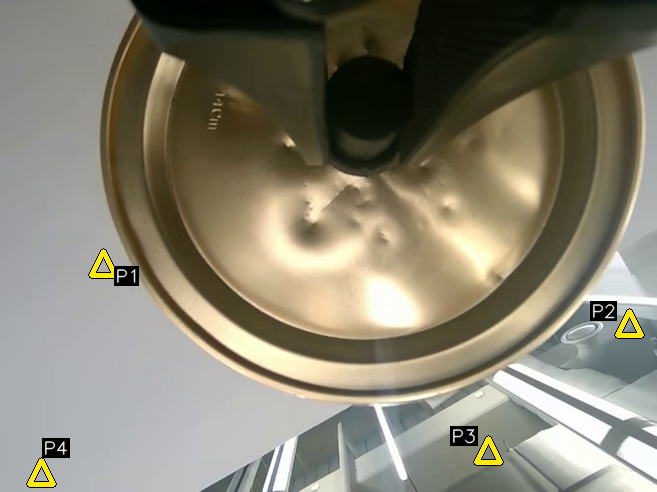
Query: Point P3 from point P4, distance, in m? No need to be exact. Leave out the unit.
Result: 2.0
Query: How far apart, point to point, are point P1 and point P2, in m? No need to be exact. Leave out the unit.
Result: 2.8
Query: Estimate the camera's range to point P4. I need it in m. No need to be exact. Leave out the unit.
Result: 0.3
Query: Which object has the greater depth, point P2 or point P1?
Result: point P2
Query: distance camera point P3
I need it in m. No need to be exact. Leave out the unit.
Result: 1.9
